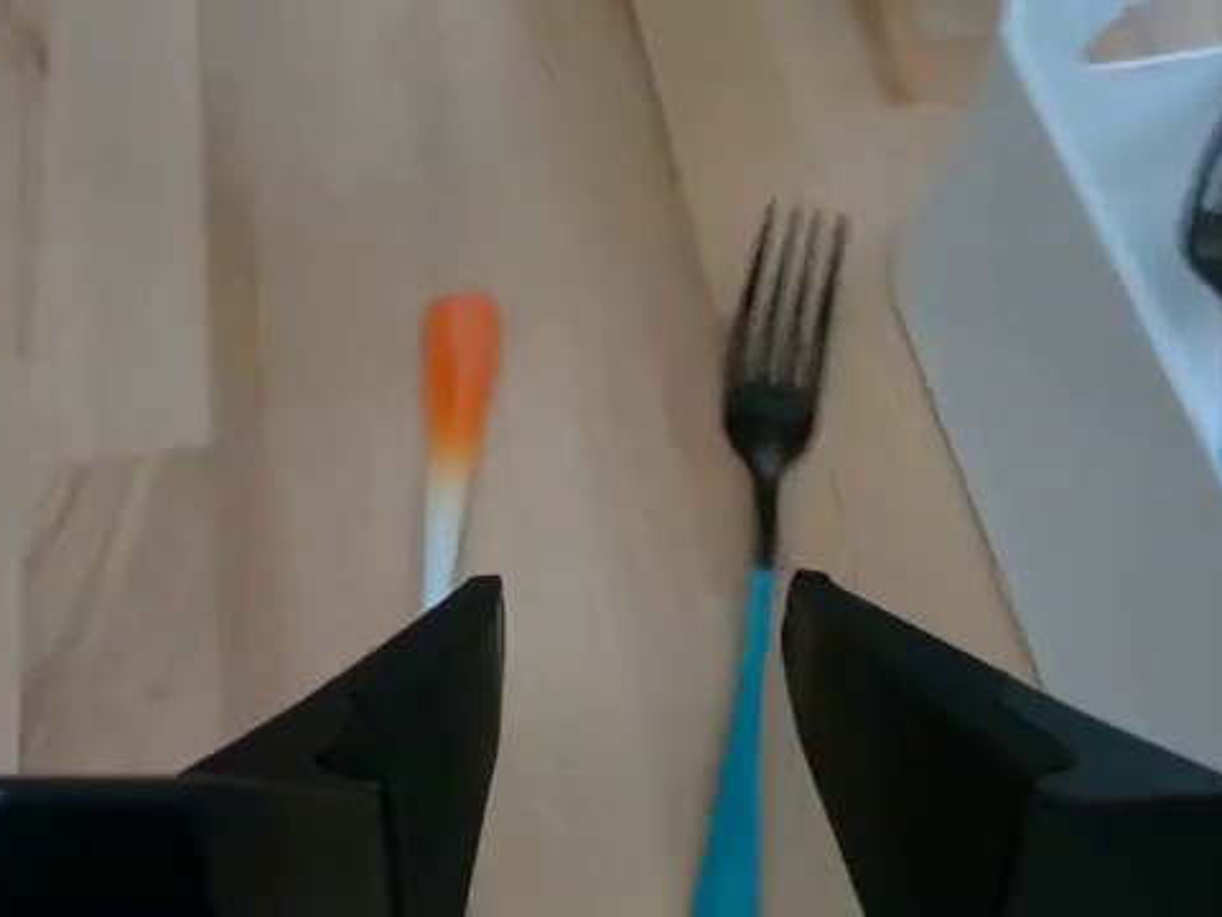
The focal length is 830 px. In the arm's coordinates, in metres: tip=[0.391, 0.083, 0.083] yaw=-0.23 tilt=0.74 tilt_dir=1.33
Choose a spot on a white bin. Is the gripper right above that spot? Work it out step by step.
White bin: pixel (1200, 594)
Spot straight below the gripper: (614, 686)
Gap right in the image ≈ 0.099 m
Gap up in the image ≈ 0.009 m
Image right, in the arm's axes = (cos(yaw), sin(yaw)) = (cos(-0.23), sin(-0.23)) = (0.974, -0.228)
Image up, in the arm's axes = (-sin(yaw), cos(yaw)) = (0.228, 0.974)
Move = gap right · image right + gap up · image up = 0.099 · (0.974, -0.228) + 0.009 · (0.228, 0.974) = (0.098, -0.014) m
New position = tip + move = (0.391, 0.083) + (0.098, -0.014) = (0.489, 0.069) m
Distance to move = √(0.098² + (-0.014)²) = 0.099 m
Lined up (within 0.02 m)? 0.099 ≥ 0.02, so no
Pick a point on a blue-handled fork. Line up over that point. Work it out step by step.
Blue-handled fork: pixel (793, 284)
Spot straight below the gripper: (614, 686)
Gap right in the image ≈ 0.052 m
Gap up in the image ≈ 0.111 m
Image right, in the arm's axes = (cos(yaw), sin(yaw)) = (cos(-0.23), sin(-0.23)) = (0.974, -0.228)
Image up, in the arm's axes = (-sin(yaw), cos(yaw)) = (0.228, 0.974)
Move = gap right · image right + gap up · image up = 0.052 · (0.974, -0.228) + 0.111 · (0.228, 0.974) = (0.076, 0.096) m
New position = tip + move = (0.391, 0.083) + (0.076, 0.096) = (0.467, 0.179) m
Distance to move = √(0.076² + 0.096²) = 0.122 m
Lined up to begin with (within 0.02 m)? 0.122 ≥ 0.02, so no
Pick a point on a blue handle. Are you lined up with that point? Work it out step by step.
Blue handle: pixel (729, 869)
Spot straight below the gripper: (614, 686)
Gap right in the image ≈ 0.025 m
Gap up in the image ≈ -0.039 m
Image right, in the arm's axes = (cos(yaw), sin(yaw)) = (cos(-0.23), sin(-0.23)) = (0.974, -0.228)
Image up, in the arm's axes = (-sin(yaw), cos(yaw)) = (0.228, 0.974)
Move = gap right · image right + gap up · image up = 0.025 · (0.974, -0.228) + (-0.039) · (0.228, 0.974) = (0.015, -0.044) m
New position = tip + move = (0.391, 0.083) + (0.015, -0.044) = (0.406, 0.039) m
Distance to move = √(0.015² + (-0.044)²) = 0.046 m
Lined up (within 0.02 m)? 0.046 ≥ 0.02, so no
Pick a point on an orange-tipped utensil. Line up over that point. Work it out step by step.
Orange-tipped utensil: pixel (464, 317)
Spot straight below the gripper: (614, 686)
Gap right in the image ≈ -0.040 m
Gap up in the image ≈ 0.096 m
Image right, in the arm's axes = (cos(yaw), sin(yaw)) = (cos(-0.23), sin(-0.23)) = (0.974, -0.228)
Image up, in the arm's axes = (-sin(yaw), cos(yaw)) = (0.228, 0.974)
Move = gap right · image right + gap up · image up = -0.040 · (0.974, -0.228) + 0.096 · (0.228, 0.974) = (-0.017, 0.103) m
New position = tip + move = (0.391, 0.083) + (-0.017, 0.103) = (0.374, 0.186) m
Distance to move = √((-0.017)² + 0.103²) = 0.104 m
Lined up to begin with (within 0.02 m)? 0.104 ≥ 0.02, so no
